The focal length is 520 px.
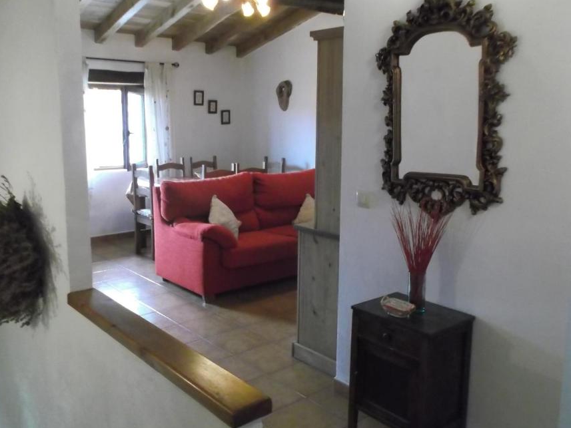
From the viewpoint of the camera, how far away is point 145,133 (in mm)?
6885

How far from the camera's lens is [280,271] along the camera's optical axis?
16.2 feet

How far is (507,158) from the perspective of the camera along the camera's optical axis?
2.06 meters

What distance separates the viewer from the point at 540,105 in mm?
1942

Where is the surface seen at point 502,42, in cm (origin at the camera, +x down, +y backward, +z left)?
(-67, -200, -85)

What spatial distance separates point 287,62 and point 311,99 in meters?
0.73

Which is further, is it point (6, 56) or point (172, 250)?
point (172, 250)

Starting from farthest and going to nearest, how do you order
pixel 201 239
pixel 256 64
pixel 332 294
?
pixel 256 64
pixel 201 239
pixel 332 294

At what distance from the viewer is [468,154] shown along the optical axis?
2.18m

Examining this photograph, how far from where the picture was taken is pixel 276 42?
7.11m

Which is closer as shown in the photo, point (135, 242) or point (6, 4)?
point (6, 4)

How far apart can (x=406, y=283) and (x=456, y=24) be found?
1.19 m

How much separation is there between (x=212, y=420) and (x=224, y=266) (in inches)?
129

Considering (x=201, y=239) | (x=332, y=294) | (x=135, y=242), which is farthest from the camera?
(x=135, y=242)

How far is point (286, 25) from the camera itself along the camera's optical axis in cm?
666

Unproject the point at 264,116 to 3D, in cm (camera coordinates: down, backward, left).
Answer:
(-142, -747, 30)

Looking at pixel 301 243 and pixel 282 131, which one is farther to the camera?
pixel 282 131

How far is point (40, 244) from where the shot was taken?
6.99 feet

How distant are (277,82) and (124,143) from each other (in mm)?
2214

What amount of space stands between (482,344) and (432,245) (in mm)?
482

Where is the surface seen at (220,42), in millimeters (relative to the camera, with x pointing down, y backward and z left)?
(-2336, -7036, 881)

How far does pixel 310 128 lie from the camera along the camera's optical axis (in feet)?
21.9

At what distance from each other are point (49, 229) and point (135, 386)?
802 mm
